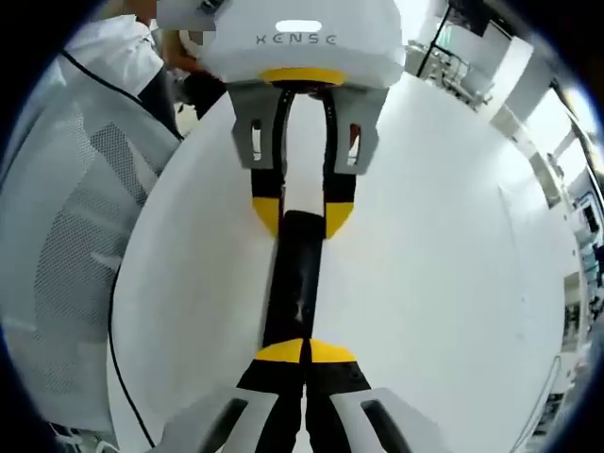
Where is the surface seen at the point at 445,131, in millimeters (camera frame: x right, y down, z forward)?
(293, -226, 286)

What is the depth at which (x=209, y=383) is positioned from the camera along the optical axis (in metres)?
0.131

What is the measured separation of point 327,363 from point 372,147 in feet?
0.391

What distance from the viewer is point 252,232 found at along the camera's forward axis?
183mm

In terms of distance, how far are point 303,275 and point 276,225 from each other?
46 millimetres

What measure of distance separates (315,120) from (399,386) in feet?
1.118

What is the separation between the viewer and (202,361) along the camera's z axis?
13.8cm

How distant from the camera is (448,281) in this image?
0.179 meters

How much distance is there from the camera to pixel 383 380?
14.2 centimetres

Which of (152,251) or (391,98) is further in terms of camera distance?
(391,98)

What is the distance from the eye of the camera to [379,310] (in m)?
0.166

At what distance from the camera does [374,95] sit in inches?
3.21

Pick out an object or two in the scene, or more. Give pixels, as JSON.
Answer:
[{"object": "mesh chair", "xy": [65, 237]}]

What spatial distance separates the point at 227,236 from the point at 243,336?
0.093 m

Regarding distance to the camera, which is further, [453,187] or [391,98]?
[391,98]

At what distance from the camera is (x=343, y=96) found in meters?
0.085

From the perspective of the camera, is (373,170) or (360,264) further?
(373,170)

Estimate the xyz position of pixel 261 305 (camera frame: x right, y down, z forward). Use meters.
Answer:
(-0.035, 0.055, 0.161)
